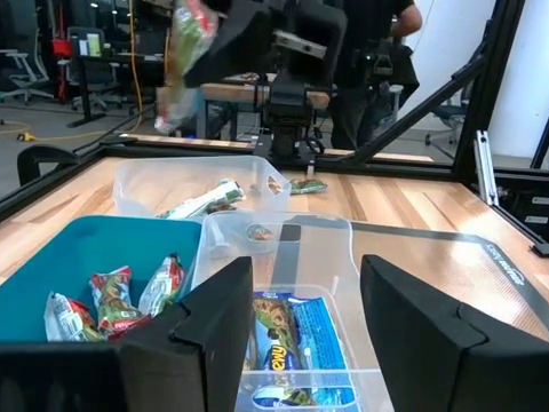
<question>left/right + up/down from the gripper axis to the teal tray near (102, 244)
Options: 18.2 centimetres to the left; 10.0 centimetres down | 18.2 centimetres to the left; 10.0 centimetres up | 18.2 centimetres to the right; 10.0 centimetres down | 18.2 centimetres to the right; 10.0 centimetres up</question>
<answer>18.2 centimetres to the left; 10.0 centimetres down</answer>
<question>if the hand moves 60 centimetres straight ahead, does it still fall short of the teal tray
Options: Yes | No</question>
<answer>No</answer>
